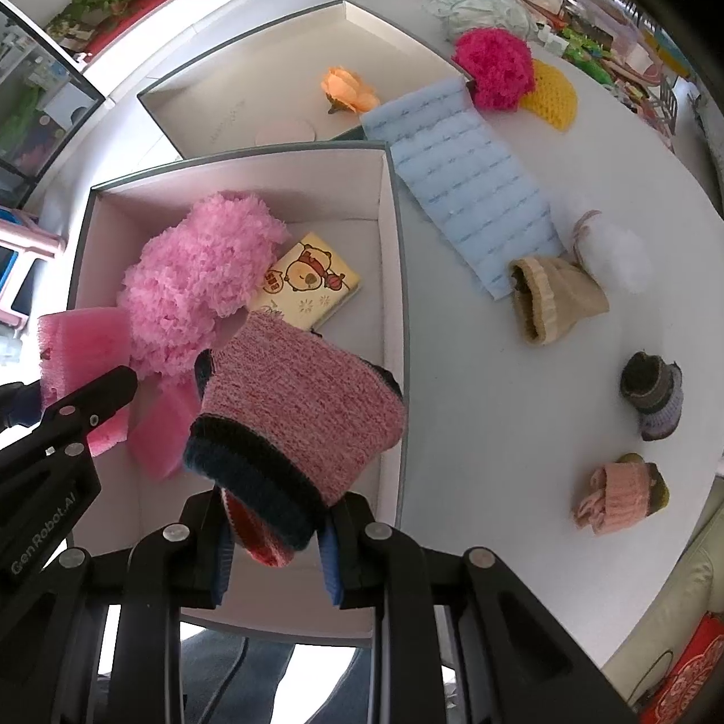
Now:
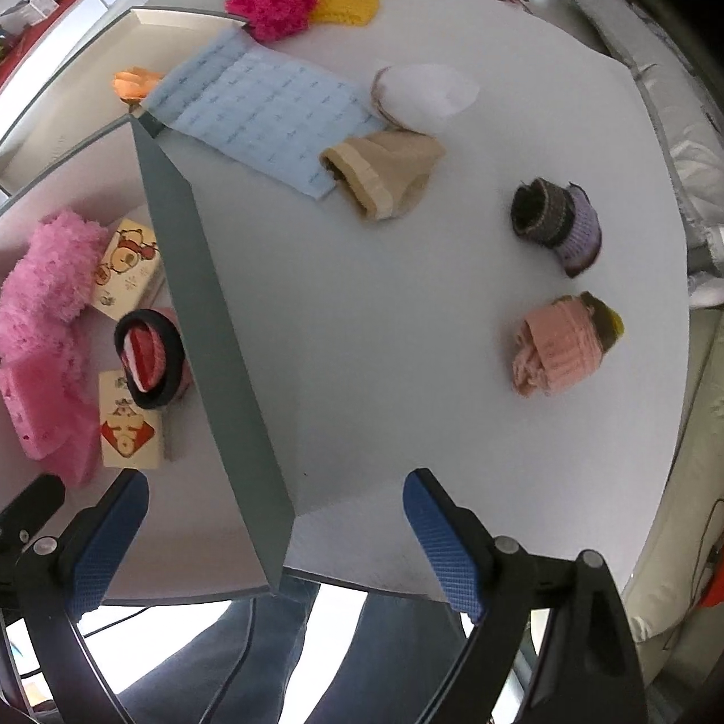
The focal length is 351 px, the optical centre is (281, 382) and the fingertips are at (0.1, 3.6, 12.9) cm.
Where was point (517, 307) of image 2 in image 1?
[599, 452]
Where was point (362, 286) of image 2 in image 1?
[502, 394]
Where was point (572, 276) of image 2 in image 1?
[644, 440]
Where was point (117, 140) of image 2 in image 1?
[358, 160]
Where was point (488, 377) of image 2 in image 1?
[557, 501]
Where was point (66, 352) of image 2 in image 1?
[204, 346]
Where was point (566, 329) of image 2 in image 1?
[630, 490]
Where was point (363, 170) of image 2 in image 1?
[547, 299]
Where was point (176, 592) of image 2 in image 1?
[266, 628]
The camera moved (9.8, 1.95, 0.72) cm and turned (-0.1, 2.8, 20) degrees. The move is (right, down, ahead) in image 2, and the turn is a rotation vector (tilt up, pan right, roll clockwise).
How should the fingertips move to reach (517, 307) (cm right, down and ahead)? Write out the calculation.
Same point in image 1: (599, 452)
Lens distortion: too large to triangulate
Depth: about 21.3 cm
Right of the camera: about 17.6 cm
Down from the camera: about -5.6 cm
From the fingertips = (right, down, depth) - fingertips = (17.6, -5.6, 21.3) - (0.1, 3.6, 12.9) = (17.5, -9.2, 8.4) cm
Would closing now pinch that exact spot? no
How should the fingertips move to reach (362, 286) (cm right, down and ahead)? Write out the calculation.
Same point in image 1: (502, 394)
Lens distortion: too large to triangulate
Depth: about 23.6 cm
Right of the camera: about 5.8 cm
Down from the camera: about -6.8 cm
From the fingertips = (right, down, depth) - fingertips = (5.8, -6.8, 23.6) - (0.1, 3.6, 12.9) = (5.7, -10.4, 10.7) cm
Would closing now pinch that exact spot? no
